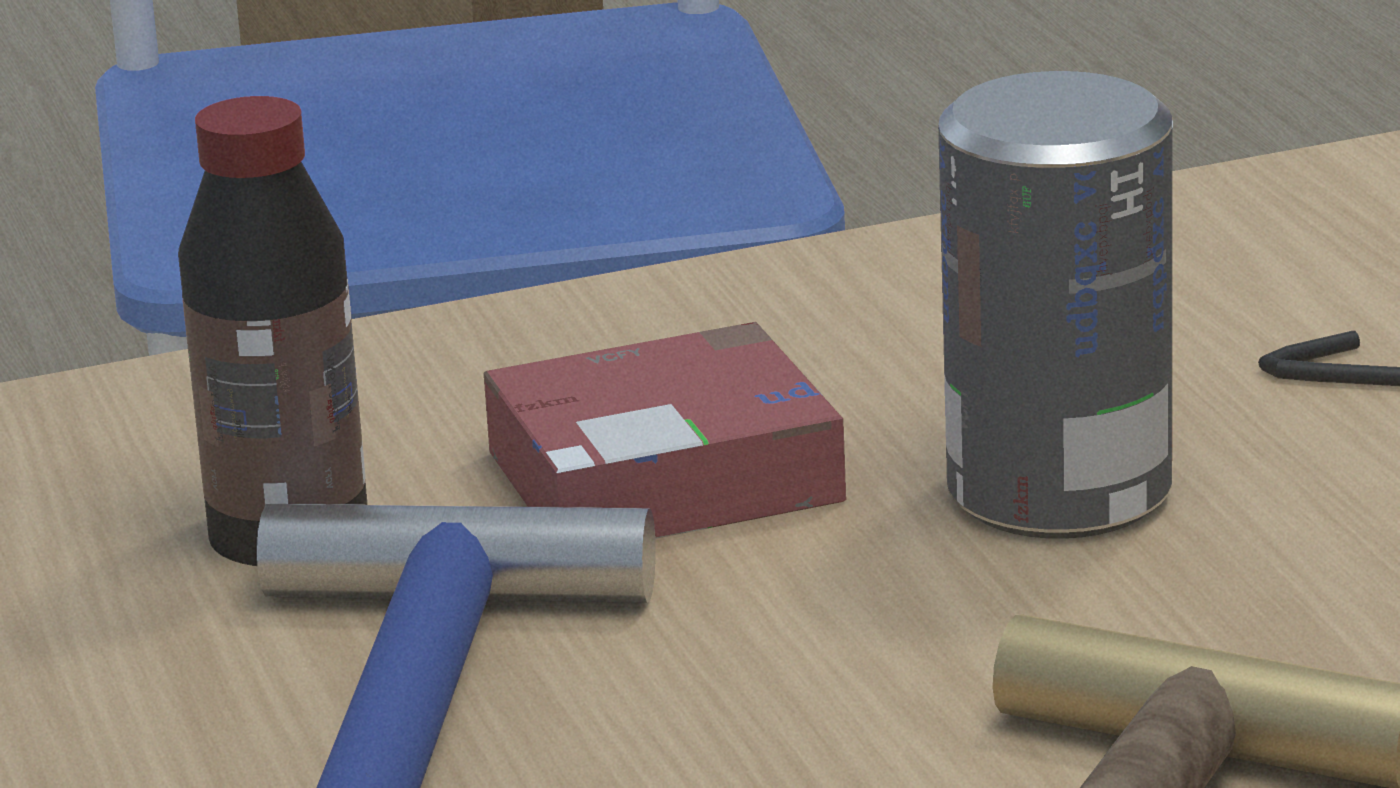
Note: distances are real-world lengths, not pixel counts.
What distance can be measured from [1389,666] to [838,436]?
0.184m

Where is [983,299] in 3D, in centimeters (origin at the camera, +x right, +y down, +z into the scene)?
(8.0, -2.7, 118.2)

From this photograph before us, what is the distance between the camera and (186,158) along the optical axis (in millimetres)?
2635

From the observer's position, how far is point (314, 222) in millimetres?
1185

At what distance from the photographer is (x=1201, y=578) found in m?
1.182

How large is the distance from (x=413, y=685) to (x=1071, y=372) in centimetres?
21.5

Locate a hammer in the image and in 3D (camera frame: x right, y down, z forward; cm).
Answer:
(438, 600), at (-7.1, 5.6, 113.8)

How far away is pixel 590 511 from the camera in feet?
3.869

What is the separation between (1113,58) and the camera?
401.9 centimetres

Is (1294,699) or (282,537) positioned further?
(282,537)

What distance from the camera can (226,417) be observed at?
3.931 ft

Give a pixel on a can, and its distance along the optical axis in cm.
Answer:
(1057,302), 117.2 cm

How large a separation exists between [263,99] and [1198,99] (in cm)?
278.9

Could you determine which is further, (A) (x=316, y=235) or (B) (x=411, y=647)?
(A) (x=316, y=235)

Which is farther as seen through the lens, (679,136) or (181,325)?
(679,136)

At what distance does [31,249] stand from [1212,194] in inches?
94.58

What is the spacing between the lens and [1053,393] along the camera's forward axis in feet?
3.886

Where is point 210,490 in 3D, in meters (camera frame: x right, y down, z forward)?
(-0.142, 0.028, 1.217)

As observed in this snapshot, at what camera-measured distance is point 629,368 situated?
4.138ft
